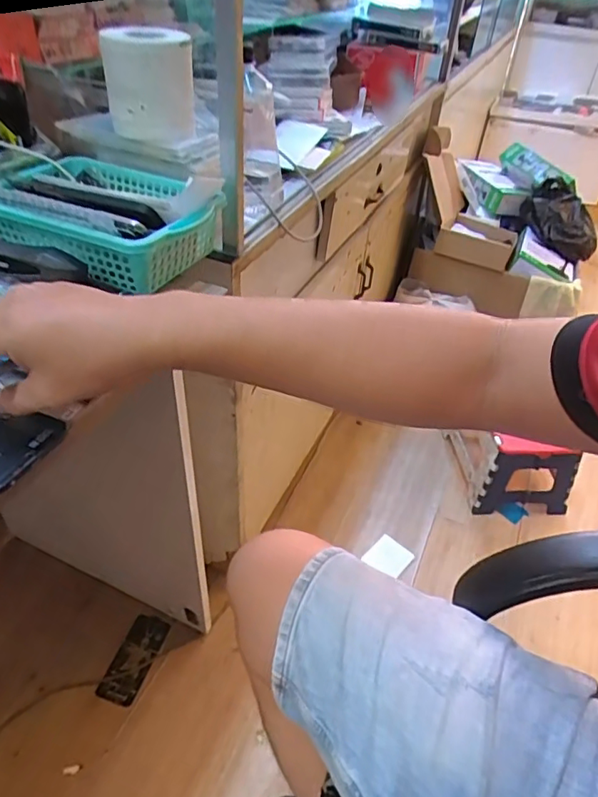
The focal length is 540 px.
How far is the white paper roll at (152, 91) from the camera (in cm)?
62.5
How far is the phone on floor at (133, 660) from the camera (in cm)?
101.8
